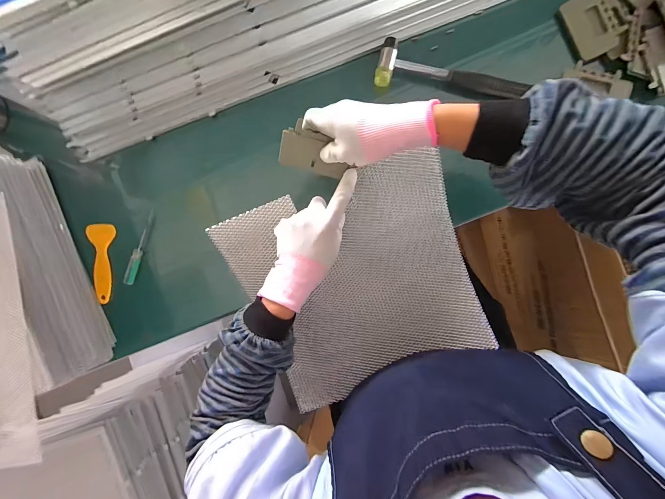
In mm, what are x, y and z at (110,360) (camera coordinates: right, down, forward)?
(-352, 176, 442)

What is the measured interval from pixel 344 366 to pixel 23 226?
507 millimetres

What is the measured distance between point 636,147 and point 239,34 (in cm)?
46.4

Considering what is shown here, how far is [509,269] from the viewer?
819 mm

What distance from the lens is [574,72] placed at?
0.382 meters

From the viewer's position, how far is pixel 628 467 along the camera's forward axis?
6.66 inches

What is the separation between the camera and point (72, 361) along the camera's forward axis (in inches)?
15.07

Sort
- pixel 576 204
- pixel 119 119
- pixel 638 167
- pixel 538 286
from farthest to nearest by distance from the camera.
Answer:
pixel 538 286 → pixel 119 119 → pixel 576 204 → pixel 638 167

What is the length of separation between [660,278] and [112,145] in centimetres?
66.9

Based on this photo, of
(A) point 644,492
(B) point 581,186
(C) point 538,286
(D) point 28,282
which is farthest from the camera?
(C) point 538,286

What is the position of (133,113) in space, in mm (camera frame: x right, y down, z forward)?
(-310, -211, 435)

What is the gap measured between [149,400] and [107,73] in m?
0.590

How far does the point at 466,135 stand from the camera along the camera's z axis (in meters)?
0.255

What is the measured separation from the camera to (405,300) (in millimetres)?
435

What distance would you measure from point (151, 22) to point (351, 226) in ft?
1.288

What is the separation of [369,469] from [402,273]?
25.7 cm

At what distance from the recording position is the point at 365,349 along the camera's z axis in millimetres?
443

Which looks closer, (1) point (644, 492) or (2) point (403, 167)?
(1) point (644, 492)

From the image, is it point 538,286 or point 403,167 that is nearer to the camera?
point 403,167

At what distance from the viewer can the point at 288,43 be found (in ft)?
1.348

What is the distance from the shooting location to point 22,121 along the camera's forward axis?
0.497 metres

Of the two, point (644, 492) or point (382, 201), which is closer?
point (644, 492)

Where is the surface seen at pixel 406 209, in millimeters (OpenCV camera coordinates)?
(106, -57, 399)
